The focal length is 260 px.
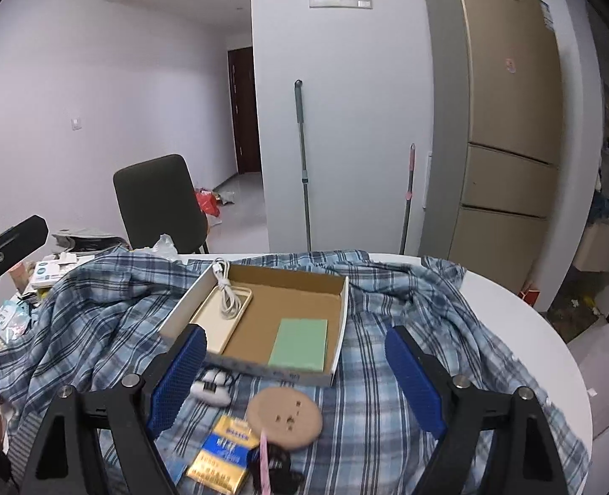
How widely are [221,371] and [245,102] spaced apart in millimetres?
4171

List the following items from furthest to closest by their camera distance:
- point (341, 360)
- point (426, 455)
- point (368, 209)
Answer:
point (368, 209) → point (341, 360) → point (426, 455)

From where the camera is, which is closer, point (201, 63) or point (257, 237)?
point (257, 237)

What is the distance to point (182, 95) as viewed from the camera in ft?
7.677

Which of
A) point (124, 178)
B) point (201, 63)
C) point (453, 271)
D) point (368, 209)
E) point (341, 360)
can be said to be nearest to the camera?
point (341, 360)

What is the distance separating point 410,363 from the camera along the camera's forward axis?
0.085 metres

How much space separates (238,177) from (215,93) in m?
1.437

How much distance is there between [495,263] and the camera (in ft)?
3.140

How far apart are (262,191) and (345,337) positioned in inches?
126.38

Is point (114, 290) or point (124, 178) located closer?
point (114, 290)

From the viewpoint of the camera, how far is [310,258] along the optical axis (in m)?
0.538

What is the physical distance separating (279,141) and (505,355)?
1.368m

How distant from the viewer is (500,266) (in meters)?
0.962

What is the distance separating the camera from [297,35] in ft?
3.357

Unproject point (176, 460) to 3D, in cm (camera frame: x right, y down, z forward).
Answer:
(-13.7, 23.0, 18.3)

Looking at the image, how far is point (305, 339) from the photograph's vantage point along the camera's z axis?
343 millimetres

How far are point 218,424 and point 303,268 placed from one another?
0.982 ft

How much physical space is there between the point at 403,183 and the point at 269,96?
2.876ft

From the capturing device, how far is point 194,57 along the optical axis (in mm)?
2381

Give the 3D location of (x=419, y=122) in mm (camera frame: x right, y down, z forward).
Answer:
(618, -670, 1170)

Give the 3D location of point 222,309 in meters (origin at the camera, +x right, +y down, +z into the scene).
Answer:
(-0.128, 0.097, 0.382)

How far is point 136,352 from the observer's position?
12.04 inches

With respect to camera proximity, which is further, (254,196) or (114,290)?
(254,196)
